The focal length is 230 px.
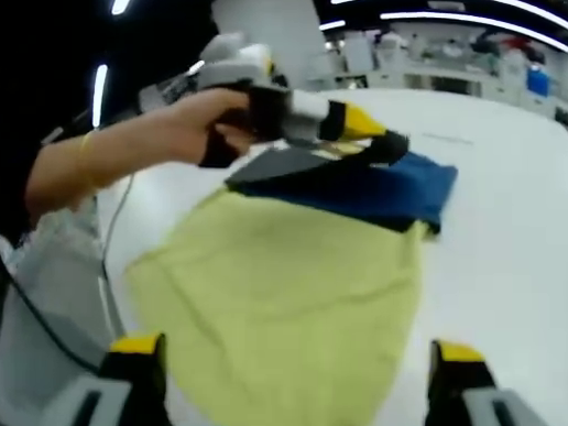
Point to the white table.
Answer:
(547, 233)

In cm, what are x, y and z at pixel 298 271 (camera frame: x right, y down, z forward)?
(1.4, 5.5, 21.2)

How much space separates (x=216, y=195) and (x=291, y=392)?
33.3 cm

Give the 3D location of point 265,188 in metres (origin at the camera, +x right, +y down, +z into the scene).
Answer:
(-0.028, -0.037, 0.355)

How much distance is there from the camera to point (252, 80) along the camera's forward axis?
17.9 centimetres

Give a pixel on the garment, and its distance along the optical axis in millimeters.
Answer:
(283,310), 181 millimeters

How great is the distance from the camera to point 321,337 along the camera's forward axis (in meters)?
0.15

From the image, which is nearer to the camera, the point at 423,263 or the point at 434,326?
the point at 434,326

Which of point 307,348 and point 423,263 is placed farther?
point 423,263

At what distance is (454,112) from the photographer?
0.49 meters

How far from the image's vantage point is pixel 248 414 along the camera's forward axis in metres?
0.11

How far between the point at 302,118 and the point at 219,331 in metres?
0.20

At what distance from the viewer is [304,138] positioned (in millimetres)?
195

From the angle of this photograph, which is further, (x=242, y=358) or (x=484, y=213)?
(x=484, y=213)

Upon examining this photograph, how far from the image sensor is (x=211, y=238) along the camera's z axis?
0.30m

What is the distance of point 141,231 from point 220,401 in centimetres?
37.2

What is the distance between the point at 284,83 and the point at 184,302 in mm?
2878

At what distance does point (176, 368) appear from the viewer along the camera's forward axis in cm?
15.5

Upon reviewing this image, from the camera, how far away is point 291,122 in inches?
7.36
